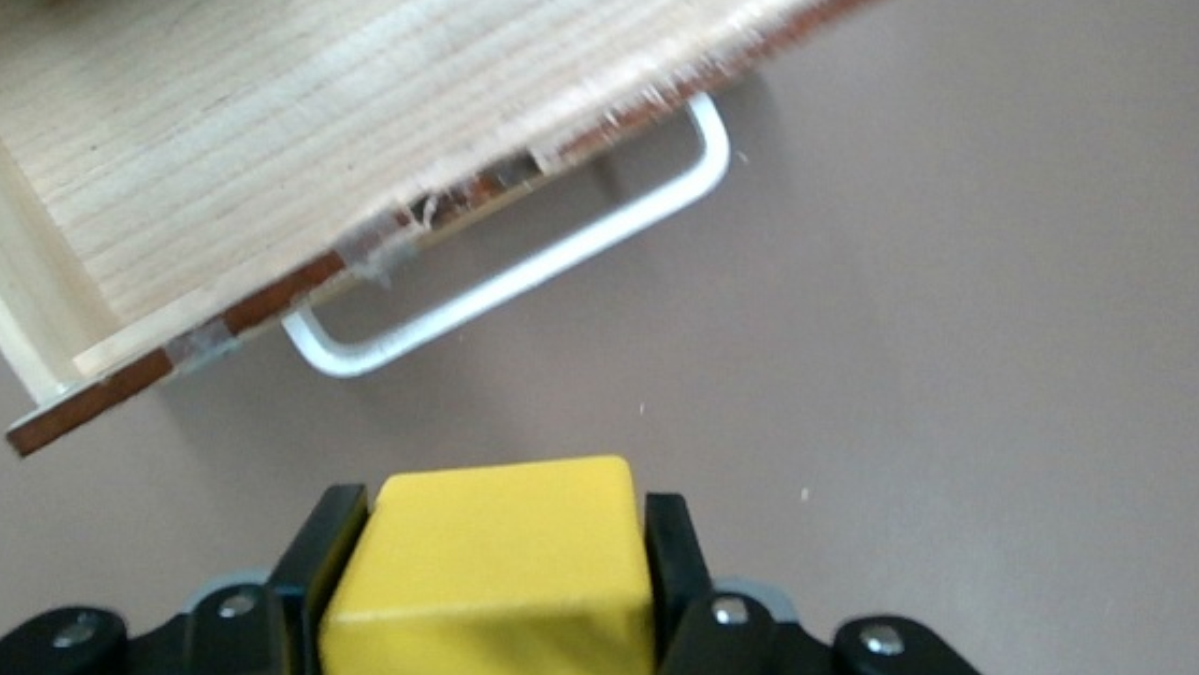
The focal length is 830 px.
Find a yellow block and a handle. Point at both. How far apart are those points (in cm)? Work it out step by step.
Yellow block: pixel (486, 618), depth: about 12.0 cm
Handle: pixel (329, 357), depth: about 34.1 cm
Gap across the image: about 8.5 cm
Depth gap = 34.1 - 12.0 = 22.1 cm
Straight-line distance = sqrt(gap across the image^2 + depth gap^2) = sqrt(8.5^2 + 22.1^2) = 23.7 cm
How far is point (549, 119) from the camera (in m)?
0.277
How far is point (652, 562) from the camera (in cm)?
13.2
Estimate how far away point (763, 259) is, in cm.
43.8
